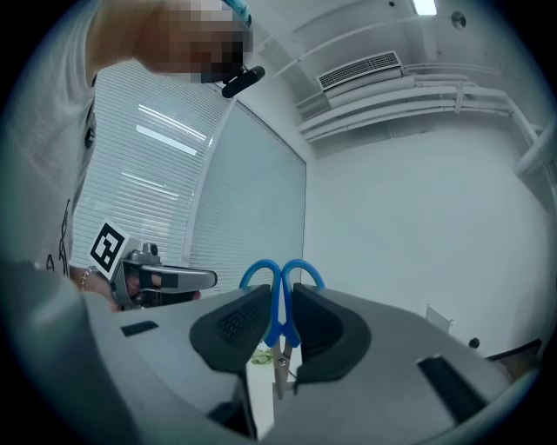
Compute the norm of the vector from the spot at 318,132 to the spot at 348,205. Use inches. approximately 37.5 inches
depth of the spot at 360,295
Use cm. approximately 102.2 centimeters
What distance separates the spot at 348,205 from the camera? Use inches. approximately 52.1 inches
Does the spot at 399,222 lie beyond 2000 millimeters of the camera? no
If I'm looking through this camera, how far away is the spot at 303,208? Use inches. approximately 55.9 inches
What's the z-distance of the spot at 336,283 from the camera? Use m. approximately 1.191 meters
